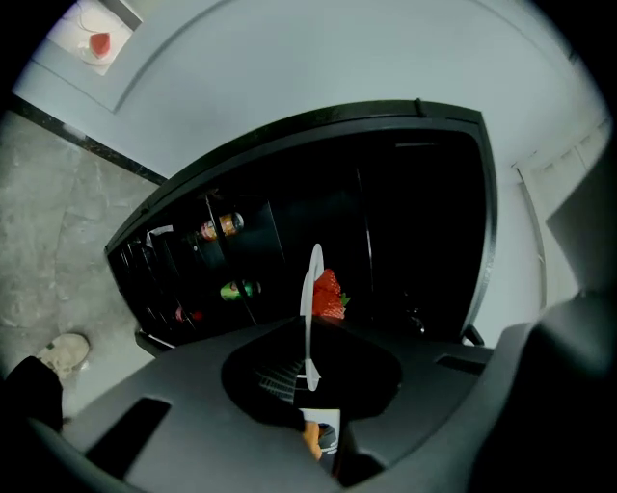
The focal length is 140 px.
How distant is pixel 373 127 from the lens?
11.1cm

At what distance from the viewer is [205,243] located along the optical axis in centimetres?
43.2
